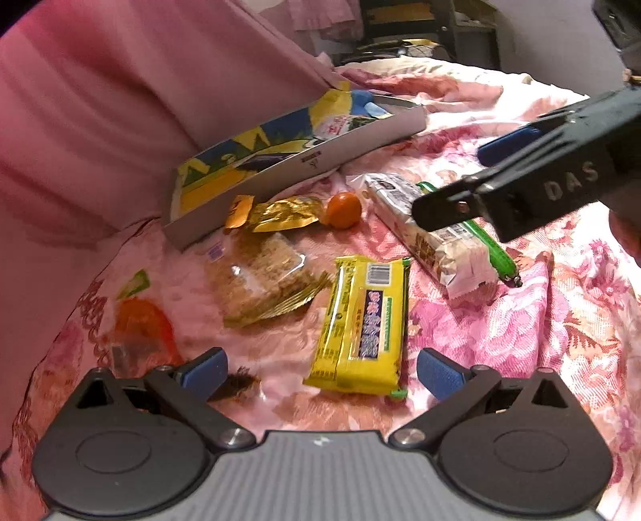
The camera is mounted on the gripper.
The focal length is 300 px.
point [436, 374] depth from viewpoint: 117 millimeters
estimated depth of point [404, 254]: 225 millimeters
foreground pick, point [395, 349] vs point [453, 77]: point [395, 349]
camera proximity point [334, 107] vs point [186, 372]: point [186, 372]
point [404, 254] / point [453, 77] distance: 384 millimeters
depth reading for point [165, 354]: 187 millimeters
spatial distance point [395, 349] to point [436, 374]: 50 millimeters
